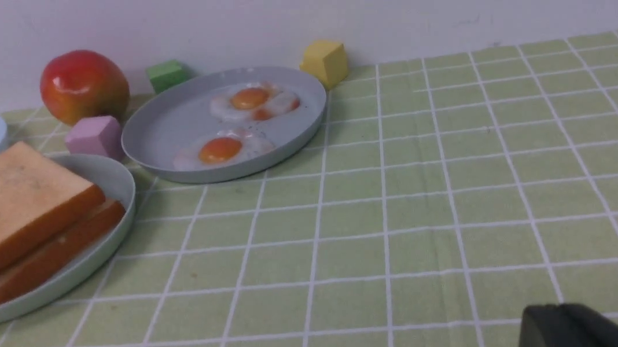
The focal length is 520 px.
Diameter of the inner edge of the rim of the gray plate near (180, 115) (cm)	17.7 centimetres
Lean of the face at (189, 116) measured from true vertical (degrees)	88 degrees
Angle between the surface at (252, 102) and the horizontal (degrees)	5 degrees
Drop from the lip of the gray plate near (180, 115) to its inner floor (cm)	1.6 centimetres
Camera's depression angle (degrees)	34 degrees
